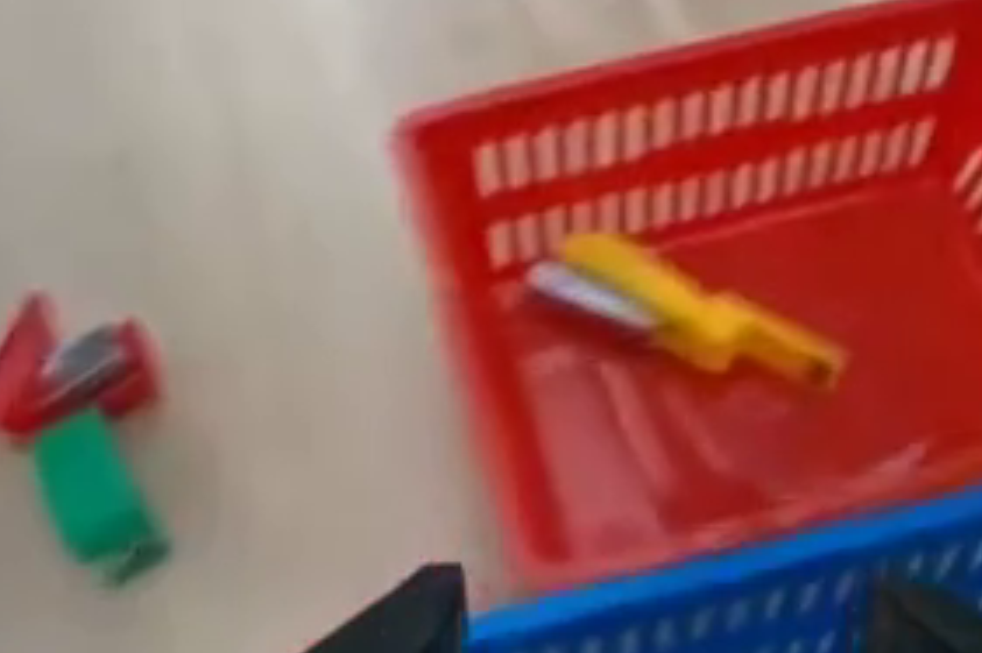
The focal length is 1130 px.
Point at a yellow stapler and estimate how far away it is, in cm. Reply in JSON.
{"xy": [679, 312], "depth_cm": 26.8}
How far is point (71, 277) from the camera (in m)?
0.296
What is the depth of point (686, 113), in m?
0.274
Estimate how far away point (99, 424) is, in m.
0.258
